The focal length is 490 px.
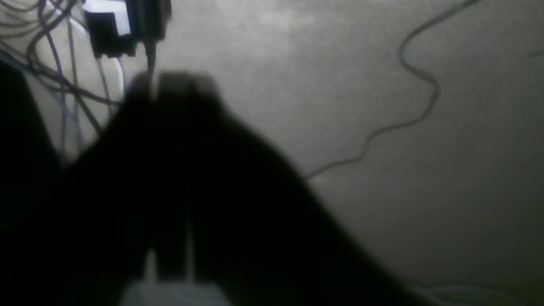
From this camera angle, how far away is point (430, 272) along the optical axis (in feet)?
4.14

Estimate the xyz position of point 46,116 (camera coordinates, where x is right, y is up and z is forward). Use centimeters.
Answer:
(-40.3, 6.5, 81.5)

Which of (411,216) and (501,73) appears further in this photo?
(411,216)

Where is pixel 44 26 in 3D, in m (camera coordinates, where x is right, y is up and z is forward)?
(-0.346, 0.194, 0.690)

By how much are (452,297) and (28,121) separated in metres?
1.11

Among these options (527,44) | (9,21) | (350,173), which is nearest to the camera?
(9,21)

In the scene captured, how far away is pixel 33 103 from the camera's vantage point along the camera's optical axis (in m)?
0.79

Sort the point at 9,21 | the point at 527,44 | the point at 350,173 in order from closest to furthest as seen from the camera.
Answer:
1. the point at 9,21
2. the point at 527,44
3. the point at 350,173

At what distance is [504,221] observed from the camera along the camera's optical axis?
113.8 centimetres

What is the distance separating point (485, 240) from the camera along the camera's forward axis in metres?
1.18

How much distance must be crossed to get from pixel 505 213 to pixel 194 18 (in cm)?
77.8

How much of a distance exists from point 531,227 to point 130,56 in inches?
36.32

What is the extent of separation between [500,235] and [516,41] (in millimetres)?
519

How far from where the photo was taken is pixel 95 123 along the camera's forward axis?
84.4 centimetres

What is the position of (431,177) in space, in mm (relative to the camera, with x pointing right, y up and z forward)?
(295, -47, 1020)

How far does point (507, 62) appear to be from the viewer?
836mm

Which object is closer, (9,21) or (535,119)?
(9,21)

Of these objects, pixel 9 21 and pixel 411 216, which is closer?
pixel 9 21

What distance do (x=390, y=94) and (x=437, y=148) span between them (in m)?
0.17

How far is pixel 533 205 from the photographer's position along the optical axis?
3.621 ft

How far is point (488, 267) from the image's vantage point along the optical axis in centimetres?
126.4

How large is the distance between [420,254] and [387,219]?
0.17 metres

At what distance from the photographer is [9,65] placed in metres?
0.73
